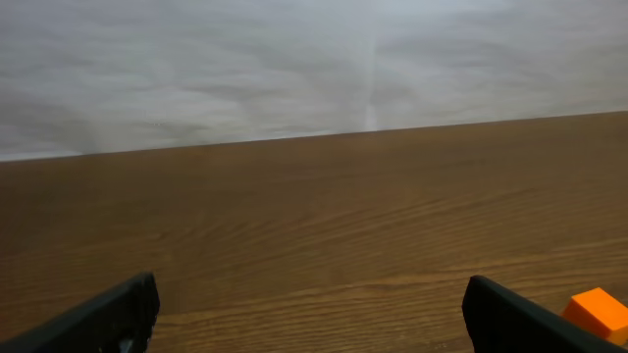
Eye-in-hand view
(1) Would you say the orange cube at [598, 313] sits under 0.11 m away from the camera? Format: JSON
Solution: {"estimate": false}
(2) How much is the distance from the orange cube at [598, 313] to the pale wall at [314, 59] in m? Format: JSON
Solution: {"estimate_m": 0.515}
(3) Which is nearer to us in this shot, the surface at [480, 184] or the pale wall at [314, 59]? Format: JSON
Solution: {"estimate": "surface at [480, 184]"}
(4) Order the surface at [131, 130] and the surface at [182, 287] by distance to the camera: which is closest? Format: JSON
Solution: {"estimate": "surface at [182, 287]"}
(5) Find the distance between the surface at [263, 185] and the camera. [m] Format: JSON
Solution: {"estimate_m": 0.489}
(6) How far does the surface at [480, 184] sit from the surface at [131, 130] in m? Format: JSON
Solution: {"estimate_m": 0.609}
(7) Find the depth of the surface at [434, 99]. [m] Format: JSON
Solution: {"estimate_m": 0.664}
